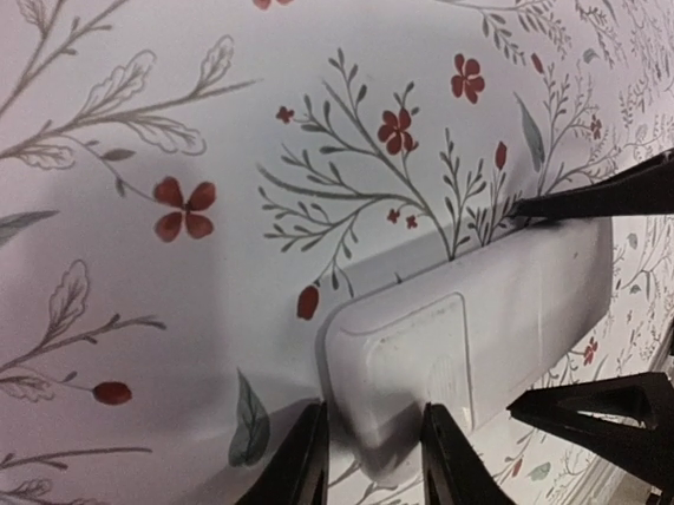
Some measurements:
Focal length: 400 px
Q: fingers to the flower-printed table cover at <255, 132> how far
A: about 76 millimetres
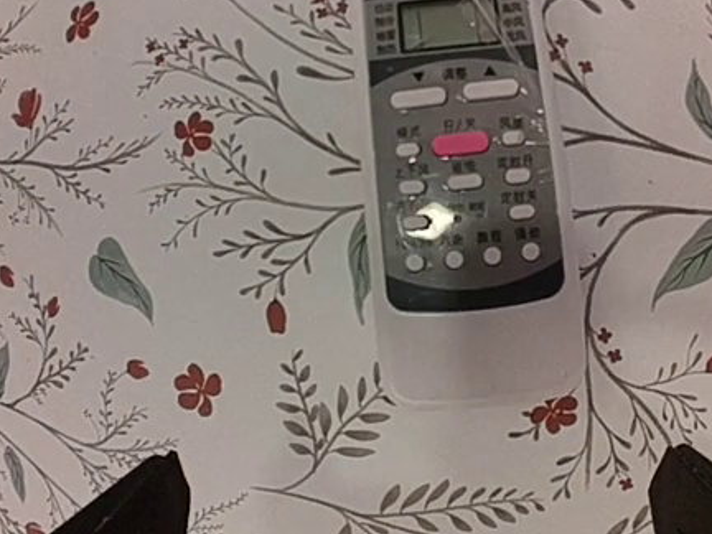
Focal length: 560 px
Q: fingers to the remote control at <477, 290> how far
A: about 57 millimetres
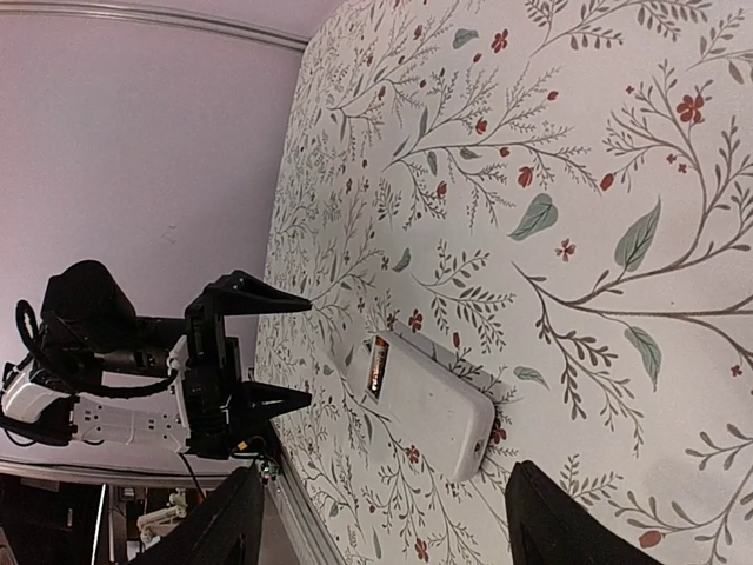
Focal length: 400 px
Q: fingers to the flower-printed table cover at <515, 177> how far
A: about 174 millimetres
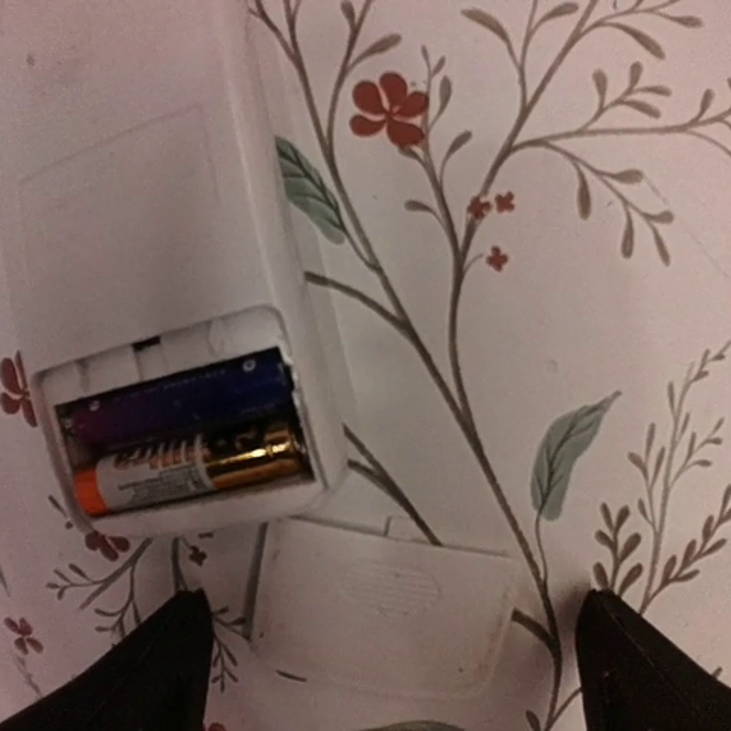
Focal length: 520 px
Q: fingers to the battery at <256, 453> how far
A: about 45 millimetres
